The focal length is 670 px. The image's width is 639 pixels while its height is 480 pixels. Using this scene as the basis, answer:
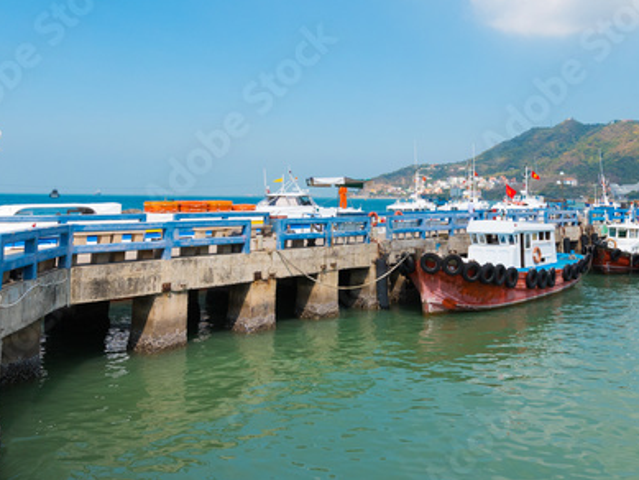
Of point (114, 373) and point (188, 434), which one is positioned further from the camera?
point (114, 373)

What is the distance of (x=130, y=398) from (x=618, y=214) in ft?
150

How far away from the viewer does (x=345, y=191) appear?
3642 centimetres

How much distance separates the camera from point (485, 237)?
28.6 m

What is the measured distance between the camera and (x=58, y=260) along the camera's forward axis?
17617mm

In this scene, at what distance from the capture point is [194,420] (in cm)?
1400

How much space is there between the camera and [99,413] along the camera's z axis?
14.3 metres

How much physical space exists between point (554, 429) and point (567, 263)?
64.8 ft

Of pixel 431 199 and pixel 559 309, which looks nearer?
pixel 559 309

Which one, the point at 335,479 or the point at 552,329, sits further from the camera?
the point at 552,329

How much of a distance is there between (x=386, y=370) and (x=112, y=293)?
7.21 meters

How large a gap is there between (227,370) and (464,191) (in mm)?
32718

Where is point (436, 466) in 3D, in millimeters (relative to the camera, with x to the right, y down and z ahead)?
(1977, 3529, 11517)

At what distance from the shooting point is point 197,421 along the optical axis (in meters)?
13.9

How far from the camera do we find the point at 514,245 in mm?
27998

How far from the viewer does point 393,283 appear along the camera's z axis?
1097 inches

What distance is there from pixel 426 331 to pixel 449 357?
3710 mm

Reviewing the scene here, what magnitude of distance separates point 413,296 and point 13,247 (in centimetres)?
1603

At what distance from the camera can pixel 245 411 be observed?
14.5 m

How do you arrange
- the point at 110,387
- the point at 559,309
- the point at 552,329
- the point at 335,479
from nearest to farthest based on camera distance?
the point at 335,479, the point at 110,387, the point at 552,329, the point at 559,309

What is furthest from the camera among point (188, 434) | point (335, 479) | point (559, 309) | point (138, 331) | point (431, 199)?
point (431, 199)

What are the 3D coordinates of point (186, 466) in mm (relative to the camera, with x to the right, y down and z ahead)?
(-1982, 3444, 11823)

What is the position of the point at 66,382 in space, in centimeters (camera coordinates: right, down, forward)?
(-542, 295, 1645)
